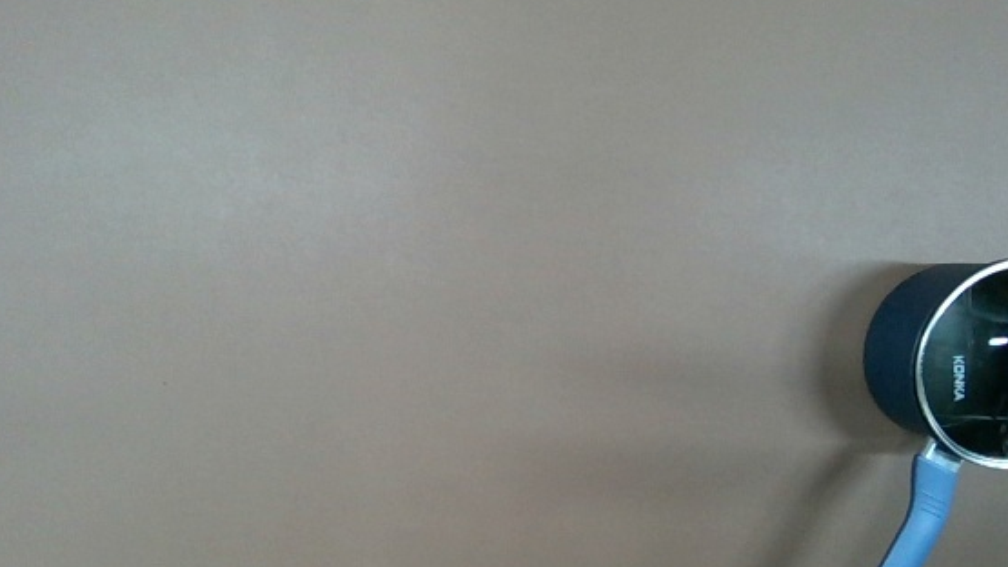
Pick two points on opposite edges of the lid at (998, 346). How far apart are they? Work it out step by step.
Physical size ≈ 16.6 cm
Edges: (998, 264), (998, 466)
Size in pixels = 466 - 264 = 202 px
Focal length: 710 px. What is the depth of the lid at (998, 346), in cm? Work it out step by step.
Depth = focal length * physical size / size in pixels = 710 * 16.6 / 202 = 58.3 cm
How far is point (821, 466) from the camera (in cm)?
65.6
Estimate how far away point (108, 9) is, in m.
0.566
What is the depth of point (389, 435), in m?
0.629
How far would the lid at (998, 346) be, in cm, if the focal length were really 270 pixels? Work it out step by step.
Depth = focal length * physical size / size in pixels = 270 * 16.6 / 202 = 22.2 cm
